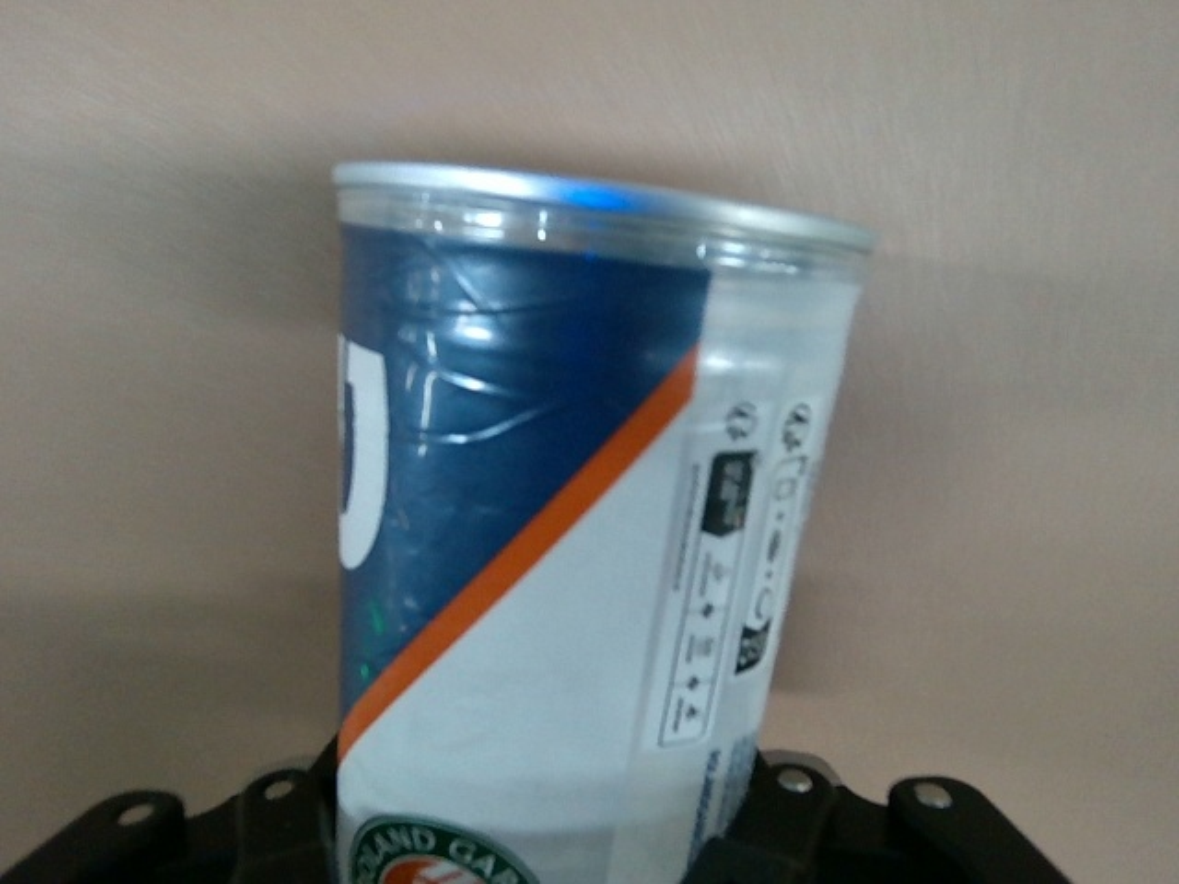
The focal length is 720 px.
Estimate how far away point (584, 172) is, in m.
0.131
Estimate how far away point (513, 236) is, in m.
0.072
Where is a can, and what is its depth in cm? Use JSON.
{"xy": [592, 369], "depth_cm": 7.4}
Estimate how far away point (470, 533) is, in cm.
7.9
